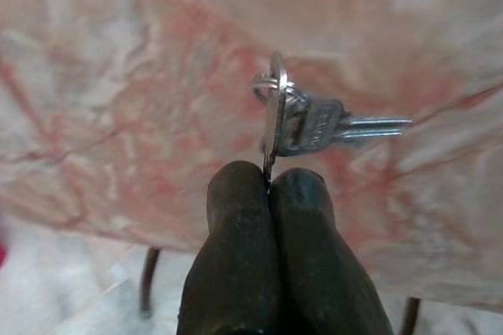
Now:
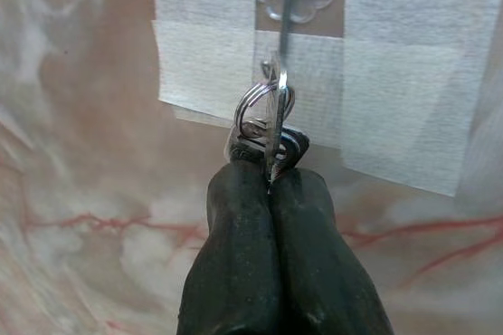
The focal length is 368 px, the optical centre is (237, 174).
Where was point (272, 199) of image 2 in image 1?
on the gripper
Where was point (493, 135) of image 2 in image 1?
out of view
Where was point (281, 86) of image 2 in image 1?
moved
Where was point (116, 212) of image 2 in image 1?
out of view
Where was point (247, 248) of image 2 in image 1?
on the gripper
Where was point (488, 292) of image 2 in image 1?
out of view
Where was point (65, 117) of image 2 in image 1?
out of view
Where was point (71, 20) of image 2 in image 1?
out of view
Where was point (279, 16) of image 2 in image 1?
out of view
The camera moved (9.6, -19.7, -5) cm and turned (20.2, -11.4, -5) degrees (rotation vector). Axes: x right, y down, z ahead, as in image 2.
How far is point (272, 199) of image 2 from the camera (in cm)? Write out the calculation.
In image 1: it moves with the camera, so can't triangulate
Estimated depth ≈ 8.9 cm
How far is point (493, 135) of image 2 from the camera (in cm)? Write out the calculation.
In image 1: out of view, so can't triangulate
Estimated depth ≈ 9.8 cm
